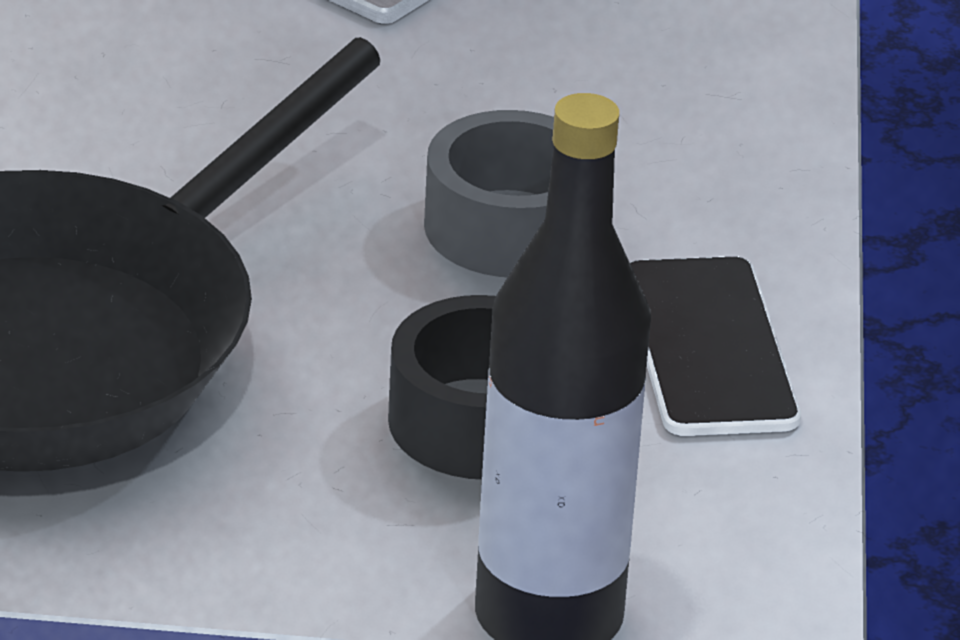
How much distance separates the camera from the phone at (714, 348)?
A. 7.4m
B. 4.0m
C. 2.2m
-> C
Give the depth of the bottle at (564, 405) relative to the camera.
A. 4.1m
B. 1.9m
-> B
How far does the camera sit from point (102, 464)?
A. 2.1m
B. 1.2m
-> A
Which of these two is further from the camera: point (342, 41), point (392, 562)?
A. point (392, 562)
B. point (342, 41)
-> B
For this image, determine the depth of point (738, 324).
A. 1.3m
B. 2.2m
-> B
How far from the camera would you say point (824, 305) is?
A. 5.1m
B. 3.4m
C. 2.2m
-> C
